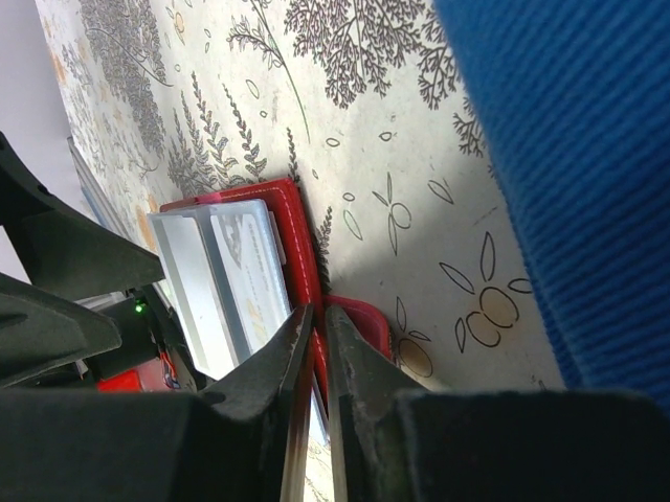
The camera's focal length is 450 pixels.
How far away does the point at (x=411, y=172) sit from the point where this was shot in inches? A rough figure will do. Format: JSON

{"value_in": 4}

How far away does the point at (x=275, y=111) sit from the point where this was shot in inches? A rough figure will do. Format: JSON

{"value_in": 6}

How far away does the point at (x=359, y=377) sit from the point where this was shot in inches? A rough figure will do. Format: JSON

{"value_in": 3}

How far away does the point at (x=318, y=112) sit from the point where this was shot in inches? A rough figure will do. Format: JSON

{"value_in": 5}

